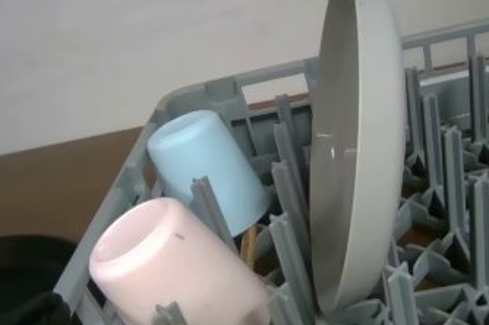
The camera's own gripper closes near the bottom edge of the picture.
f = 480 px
Determine the displacement, expressed in the gripper frame, that brings the fingertips to the plate located at column 356, row 133. In centimetres, please. A rough figure will do. Use signs: + is right and up and forward.
+2, +0, +9
what's the forward distance to the thin wooden stick located at column 249, row 246 from the fingertips along the gripper's axis
In centimetres, please. A rough figure will do.
20
The thin wooden stick located at column 249, row 246: left or right of the hand?
left
